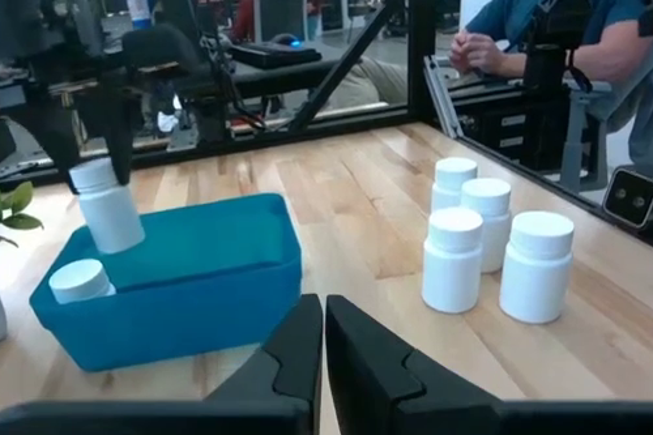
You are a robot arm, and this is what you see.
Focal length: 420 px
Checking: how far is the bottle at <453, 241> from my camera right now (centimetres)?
29.4 centimetres

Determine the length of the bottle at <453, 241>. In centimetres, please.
7.9 centimetres

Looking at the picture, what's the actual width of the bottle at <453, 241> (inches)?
1.5 inches

